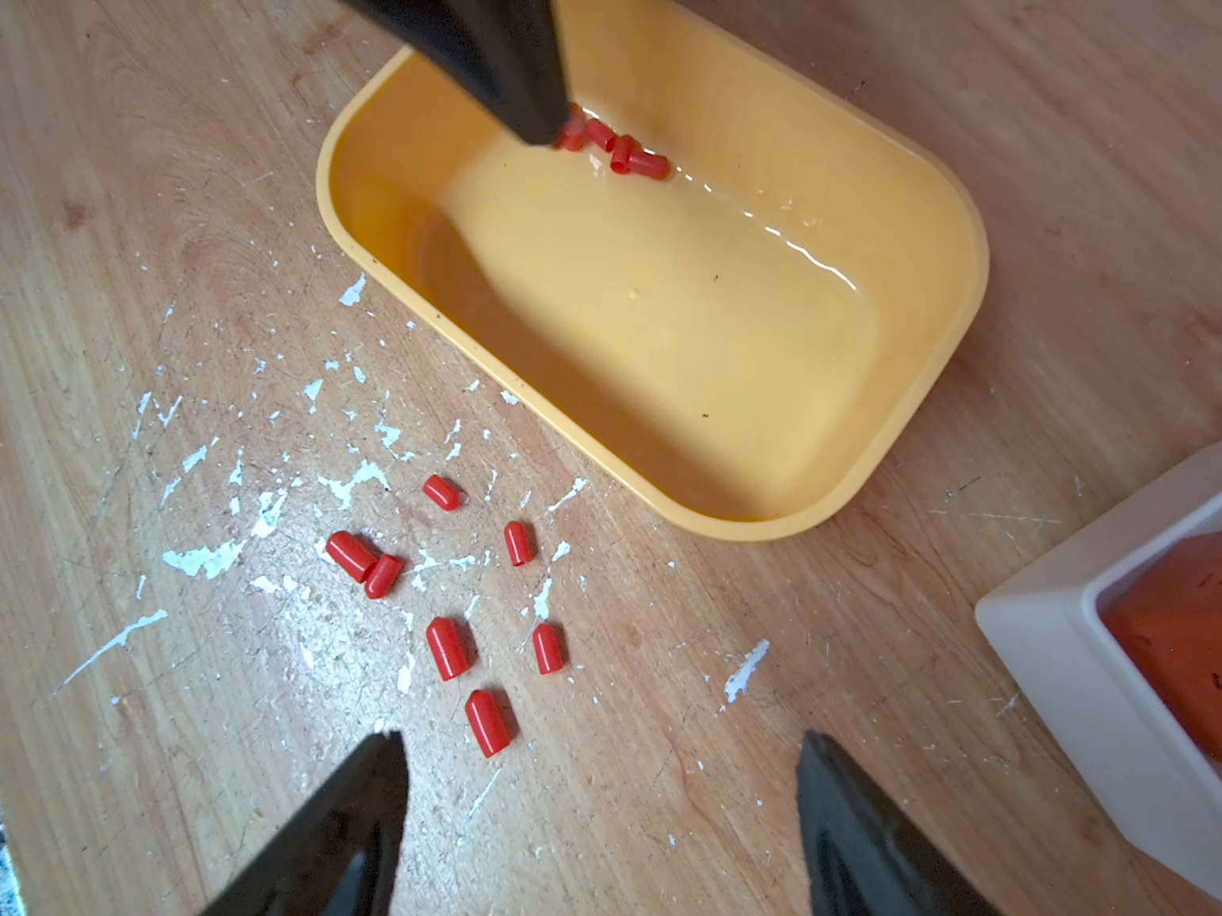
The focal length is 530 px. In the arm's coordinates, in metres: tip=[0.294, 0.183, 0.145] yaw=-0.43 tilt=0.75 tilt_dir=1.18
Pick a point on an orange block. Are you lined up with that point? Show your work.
Orange block: pixel (1211, 645)
Where the gripper would land if it went straight down: (627, 692)
Gap right in the picture ≈ 0.192 m
Gap up in the picture ≈ 0.020 m
Picture right, in the arm's axes = (cos(yaw), sin(yaw)) = (cos(-0.43), sin(-0.43)) = (0.909, -0.417)
Picture up, in the arm's axes = (-sin(yaw), cos(yaw)) = (0.417, 0.909)
Move = gap right × picture right + gap up × picture up = 0.192 × (0.909, -0.417) + 0.020 × (0.417, 0.909) = (0.183, -0.062) m
Goal = tip + move = (0.294, 0.183) + (0.183, -0.062) = (0.477, 0.121) m
Length of the move = √(0.183² + (-0.062)²) = 0.193 m
Lined up (within 0.02 m)? 0.193 ≥ 0.02, so no
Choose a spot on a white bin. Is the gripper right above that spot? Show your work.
White bin: pixel (1190, 817)
Where the gripper would land if it went straight down: (627, 692)
Gap right in the picture ≈ 0.167 m
Gap up in the picture ≈ -0.025 m
Picture right, in the arm's axes = (cos(yaw), sin(yaw)) = (cos(-0.43), sin(-0.43)) = (0.909, -0.417)
Picture up, in the arm's axes = (-sin(yaw), cos(yaw)) = (0.417, 0.909)
Move = gap right × picture right + gap up × picture up = 0.167 × (0.909, -0.417) + (-0.025) × (0.417, 0.909) = (0.141, -0.092) m
Goal = tip + move = (0.294, 0.183) + (0.141, -0.092) = (0.435, 0.091) m
Length of the move = √(0.141² + (-0.092)²) = 0.168 m
Lined up (within 0.02 m)? 0.168 ≥ 0.02, so no
